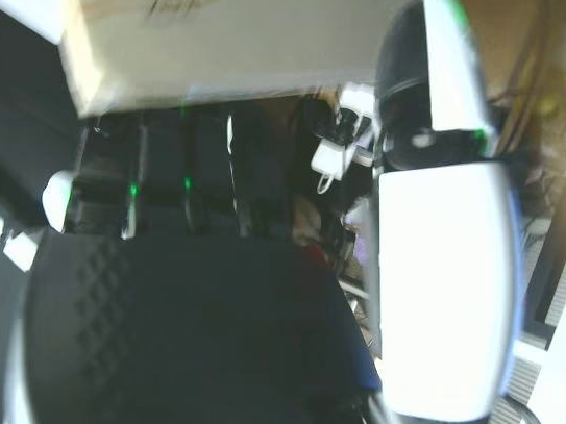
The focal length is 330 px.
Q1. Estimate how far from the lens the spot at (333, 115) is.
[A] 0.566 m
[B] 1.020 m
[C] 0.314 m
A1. A

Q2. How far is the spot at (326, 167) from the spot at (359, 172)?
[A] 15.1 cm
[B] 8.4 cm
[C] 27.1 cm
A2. B

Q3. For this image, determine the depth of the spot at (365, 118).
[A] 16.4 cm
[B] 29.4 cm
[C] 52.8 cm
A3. C

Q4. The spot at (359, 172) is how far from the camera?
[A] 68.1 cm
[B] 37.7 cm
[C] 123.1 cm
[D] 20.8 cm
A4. A

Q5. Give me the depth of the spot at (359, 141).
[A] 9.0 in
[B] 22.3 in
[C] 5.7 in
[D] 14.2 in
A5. B

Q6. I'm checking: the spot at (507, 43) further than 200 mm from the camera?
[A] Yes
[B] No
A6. A

